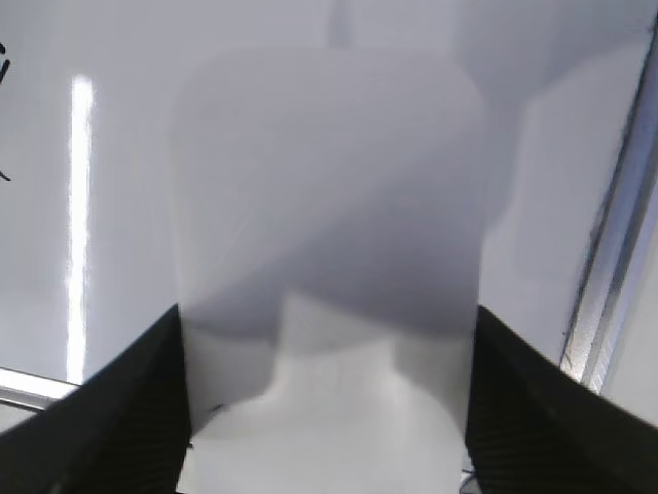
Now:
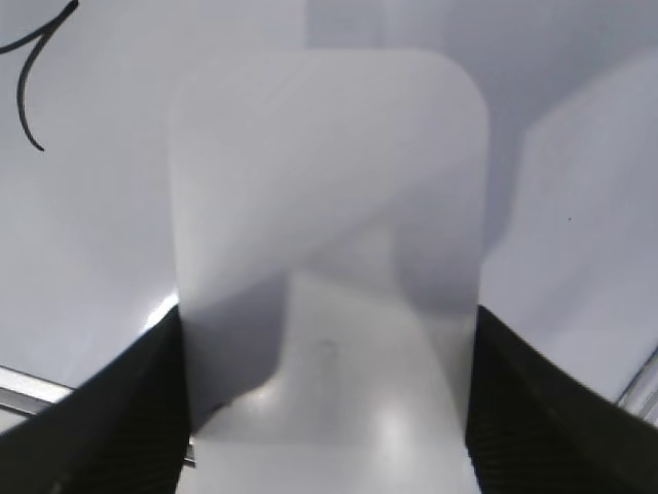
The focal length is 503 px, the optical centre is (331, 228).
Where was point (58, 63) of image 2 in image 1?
[8, 111]
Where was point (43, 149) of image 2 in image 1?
[12, 181]
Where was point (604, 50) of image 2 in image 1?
out of view
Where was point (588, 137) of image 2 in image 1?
[450, 65]
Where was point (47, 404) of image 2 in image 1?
[56, 403]
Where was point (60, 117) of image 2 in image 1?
[18, 153]
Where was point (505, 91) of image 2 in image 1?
[359, 44]
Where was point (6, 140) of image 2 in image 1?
out of view
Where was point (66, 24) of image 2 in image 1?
[8, 80]
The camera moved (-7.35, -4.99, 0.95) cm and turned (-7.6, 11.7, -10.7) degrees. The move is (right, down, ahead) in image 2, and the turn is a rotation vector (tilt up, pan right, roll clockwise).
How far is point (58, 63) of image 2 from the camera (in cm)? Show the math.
Same point in image 1: (8, 111)
Lens distortion: small
Corrected for the turn = (8, 111) rotated by (7.6, -11.7, 10.7) degrees = (-143, -74)
Disparity in x = -143 - 58 = -201 px
Pixels from centre = -143 - 331 = -474 px
Depth = (focal length · move right - pixels from centre · move ahead) / disparity = (503 · (-7.35) - (-474) · 0.95) / (-201) = (-3697.05 - (-450.3)) / (-201) = -3246.75 / (-201) = 16.2 cm
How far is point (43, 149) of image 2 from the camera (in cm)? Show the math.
Same point in image 1: (12, 181)
Lens distortion: small
Corrected for the turn = (12, 181) rotated by (7.6, -11.7, 10.7) degrees = (-145, 15)
Disparity in x = -145 - 43 = -188 px
Pixels from centre = -145 - 331 = -476 px
Depth = (focal length · move right - pixels from centre · move ahead) / disparity = (503 · (-7.35) - (-476) · 0.95) / (-188) = (-3697.05 - (-452.2)) / (-188) = -3244.85 / (-188) = 17.3 cm
